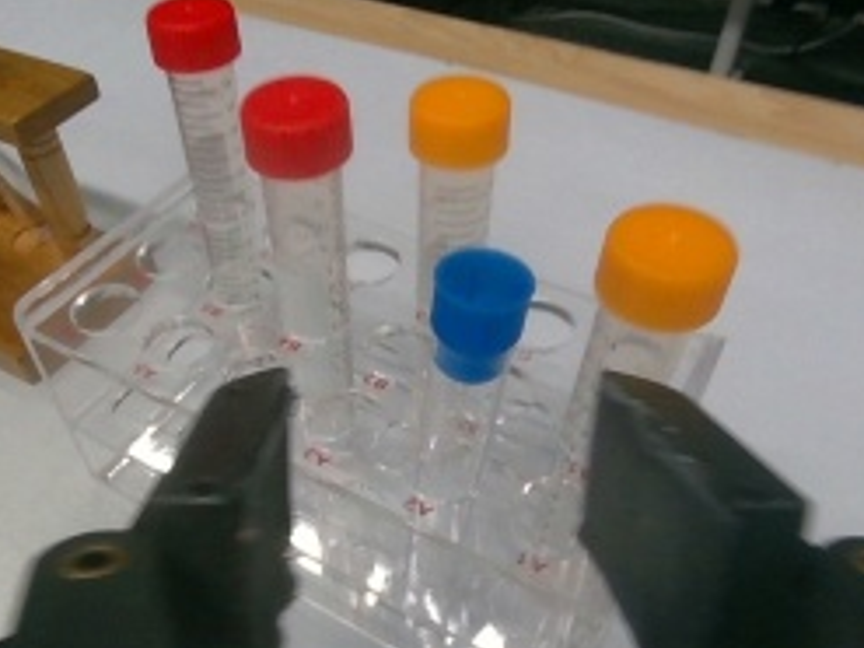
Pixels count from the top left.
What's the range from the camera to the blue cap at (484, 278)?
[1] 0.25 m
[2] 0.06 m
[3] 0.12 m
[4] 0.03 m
[3] 0.12 m
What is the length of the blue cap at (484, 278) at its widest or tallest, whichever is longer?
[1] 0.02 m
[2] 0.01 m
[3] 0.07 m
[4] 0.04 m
[1] 0.02 m
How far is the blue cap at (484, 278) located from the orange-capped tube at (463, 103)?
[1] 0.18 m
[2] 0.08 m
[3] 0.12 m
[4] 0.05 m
[4] 0.05 m
